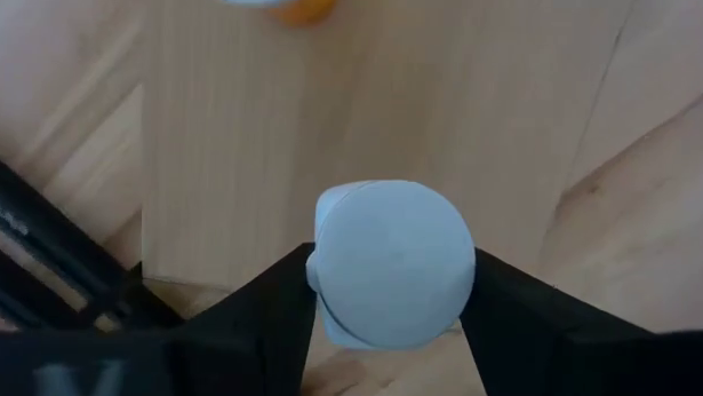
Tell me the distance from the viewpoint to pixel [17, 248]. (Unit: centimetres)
23.6 centimeters
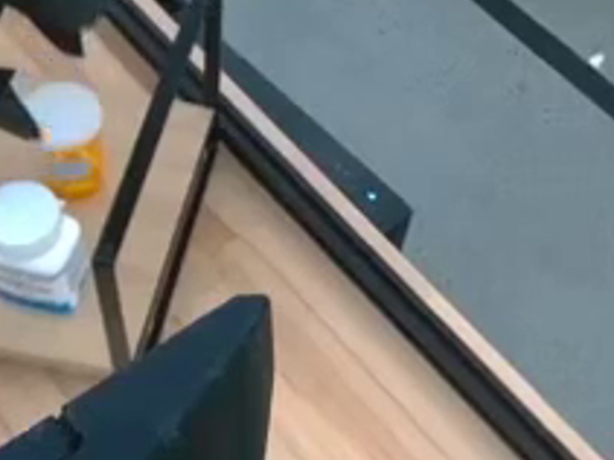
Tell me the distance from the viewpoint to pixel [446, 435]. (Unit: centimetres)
59.6 centimeters
